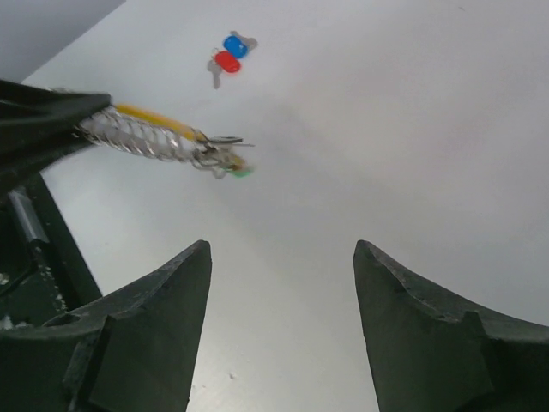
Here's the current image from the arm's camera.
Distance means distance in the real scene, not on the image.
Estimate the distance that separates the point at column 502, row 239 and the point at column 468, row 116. 131 mm
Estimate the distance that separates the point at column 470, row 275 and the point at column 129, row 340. 307 mm
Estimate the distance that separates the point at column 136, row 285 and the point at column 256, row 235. 279 mm
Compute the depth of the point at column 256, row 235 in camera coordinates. 377 mm
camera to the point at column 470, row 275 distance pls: 306 mm
